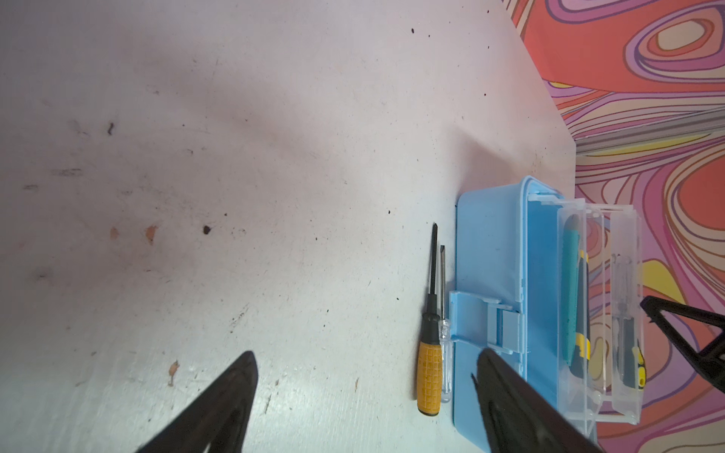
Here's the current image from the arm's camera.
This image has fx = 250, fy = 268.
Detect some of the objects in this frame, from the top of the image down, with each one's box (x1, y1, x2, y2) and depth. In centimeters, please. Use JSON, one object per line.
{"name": "blue plastic toolbox", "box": [449, 177, 639, 452], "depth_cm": 24.1}
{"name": "clear plastic tray", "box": [528, 195, 607, 437], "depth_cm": 28.9}
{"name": "clear plastic tray", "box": [591, 205, 646, 425], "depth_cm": 31.6}
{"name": "teal plastic tool", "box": [561, 215, 580, 366], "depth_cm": 28.2}
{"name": "yellow handled screwdriver", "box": [416, 223, 442, 416], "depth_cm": 22.8}
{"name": "clear handled screwdriver", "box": [439, 245, 453, 403], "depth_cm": 25.6}

